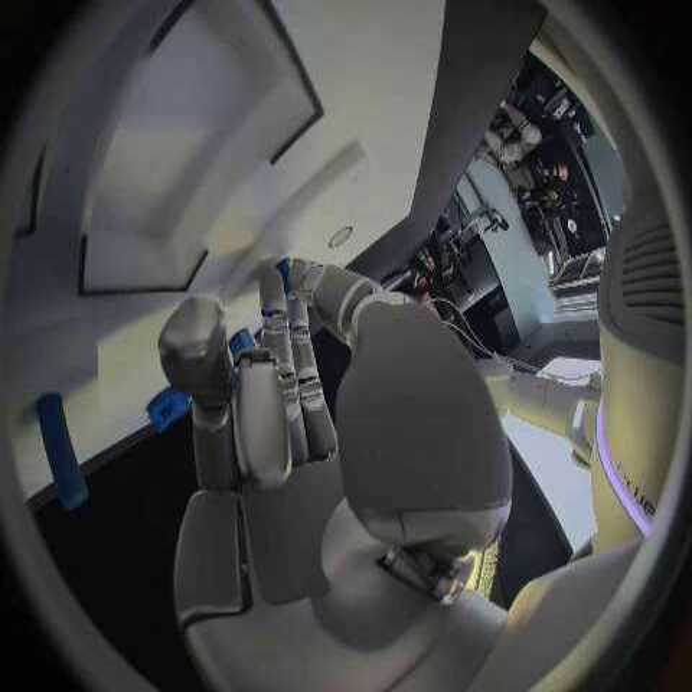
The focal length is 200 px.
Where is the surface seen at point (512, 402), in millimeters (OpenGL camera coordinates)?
(396, -106, -336)

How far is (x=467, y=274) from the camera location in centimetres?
115.4

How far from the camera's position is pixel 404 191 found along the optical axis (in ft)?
0.50

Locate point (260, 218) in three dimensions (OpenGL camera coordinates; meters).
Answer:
(-0.036, 0.046, -0.077)

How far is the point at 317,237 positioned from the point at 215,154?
0.10 m

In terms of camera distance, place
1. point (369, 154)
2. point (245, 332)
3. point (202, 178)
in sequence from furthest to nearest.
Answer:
point (245, 332), point (369, 154), point (202, 178)

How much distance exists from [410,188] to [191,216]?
0.18m

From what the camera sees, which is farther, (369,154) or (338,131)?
(369,154)

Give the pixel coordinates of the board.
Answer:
(202, 131)

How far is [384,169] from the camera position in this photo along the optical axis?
0.11 meters

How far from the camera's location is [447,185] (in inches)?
8.11

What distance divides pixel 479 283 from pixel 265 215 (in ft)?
4.97

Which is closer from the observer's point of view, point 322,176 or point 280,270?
point 322,176

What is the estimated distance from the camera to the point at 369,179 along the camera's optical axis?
4.25 inches

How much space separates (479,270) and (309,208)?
1.48 meters

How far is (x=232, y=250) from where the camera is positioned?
0.08 m

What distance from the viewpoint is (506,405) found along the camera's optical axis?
345 mm

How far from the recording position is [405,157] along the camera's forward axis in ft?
0.35
